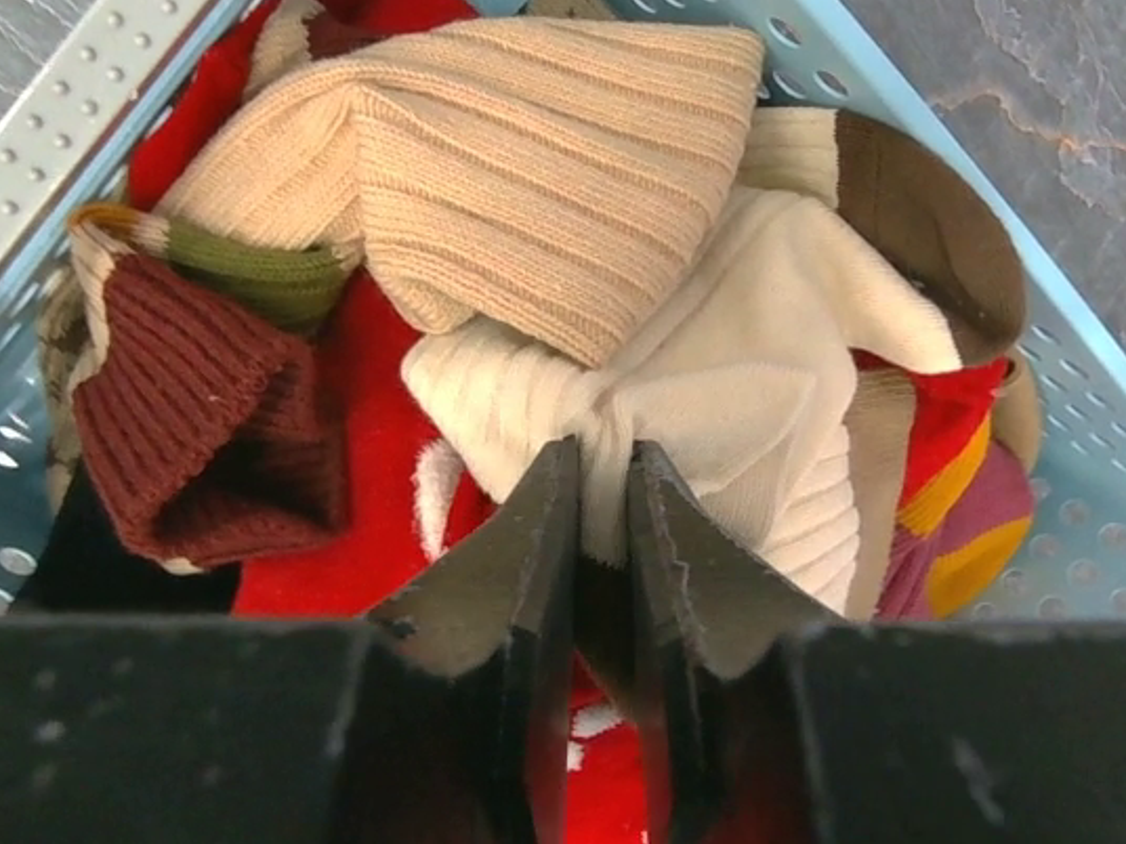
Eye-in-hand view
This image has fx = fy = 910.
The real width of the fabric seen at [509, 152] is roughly 5.8 cm.
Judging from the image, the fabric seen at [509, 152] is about 8.9 cm long.
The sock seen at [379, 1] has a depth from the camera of 18.2 cm.
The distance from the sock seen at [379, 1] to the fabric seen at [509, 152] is 5.0 cm.
